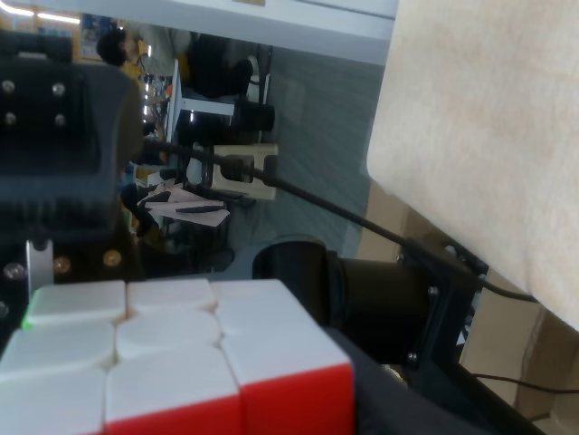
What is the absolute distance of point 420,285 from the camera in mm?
488

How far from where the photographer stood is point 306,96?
2.951m

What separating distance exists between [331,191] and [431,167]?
80.38 inches

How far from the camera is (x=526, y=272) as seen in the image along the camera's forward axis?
483mm

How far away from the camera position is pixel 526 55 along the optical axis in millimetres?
486

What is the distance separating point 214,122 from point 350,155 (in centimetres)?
138.1

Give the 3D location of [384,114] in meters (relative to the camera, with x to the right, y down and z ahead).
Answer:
(0.116, -0.148, 0.720)

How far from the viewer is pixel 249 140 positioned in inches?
143.77

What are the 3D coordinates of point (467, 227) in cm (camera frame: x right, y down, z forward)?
(17.4, -0.1, 56.2)

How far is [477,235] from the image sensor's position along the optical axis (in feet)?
1.792

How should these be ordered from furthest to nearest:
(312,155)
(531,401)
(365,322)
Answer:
(312,155) → (531,401) → (365,322)

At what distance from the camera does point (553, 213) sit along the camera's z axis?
45.5cm

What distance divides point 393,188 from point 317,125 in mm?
2152

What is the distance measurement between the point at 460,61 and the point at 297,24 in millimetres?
244

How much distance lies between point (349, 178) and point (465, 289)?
2015 mm

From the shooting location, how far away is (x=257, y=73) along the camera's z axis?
11.446ft

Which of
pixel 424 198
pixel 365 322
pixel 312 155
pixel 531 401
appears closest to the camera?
pixel 365 322

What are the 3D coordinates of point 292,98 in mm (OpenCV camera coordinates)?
(-12, -741, 3153)

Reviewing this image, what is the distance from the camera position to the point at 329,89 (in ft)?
8.720

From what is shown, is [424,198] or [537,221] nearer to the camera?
[537,221]

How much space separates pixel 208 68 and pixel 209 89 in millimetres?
120

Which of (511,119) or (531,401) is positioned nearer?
(511,119)

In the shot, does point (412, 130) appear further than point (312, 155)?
No
